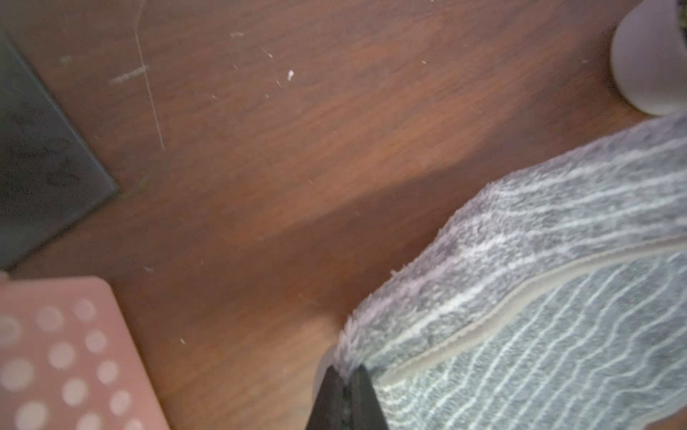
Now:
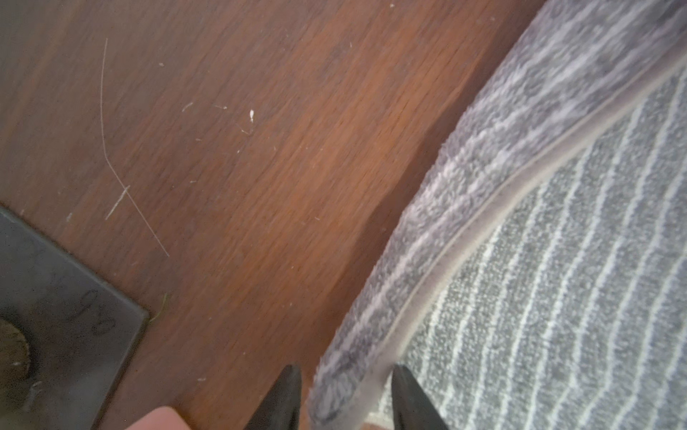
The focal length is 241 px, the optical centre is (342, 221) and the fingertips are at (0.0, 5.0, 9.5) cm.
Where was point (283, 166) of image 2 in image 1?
[300, 128]
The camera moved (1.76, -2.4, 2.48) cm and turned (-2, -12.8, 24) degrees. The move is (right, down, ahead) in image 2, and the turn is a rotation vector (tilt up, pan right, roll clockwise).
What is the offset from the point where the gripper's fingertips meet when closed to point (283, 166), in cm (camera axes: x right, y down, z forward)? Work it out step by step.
Same point in image 1: (300, 128)
Lens distortion: small
Without the rotation = (300, 128) rotated by (2, 12.8, -24) degrees = (317, 135)
Disparity in x = 317 - 283 = 34 px
Pixels from centre = 317 - 342 = -25 px
Depth = (focal length × move right - pixels from centre × move ahead) / disparity = (241 × 1.76 - (-25) × 2.48) / 34 = (424.16 - (-62)) / 34 = 486.16 / 34 = 14.3 cm
Right of the camera ≈ -3.5 cm
Down from the camera ≈ -3.1 cm
From the fingertips = (right, down, depth) - fingertips = (-3.5, -3.1, 14.3) - (0.0, 5.0, 9.5) = (-3.5, -8.1, 4.8) cm
Between the fingers? no
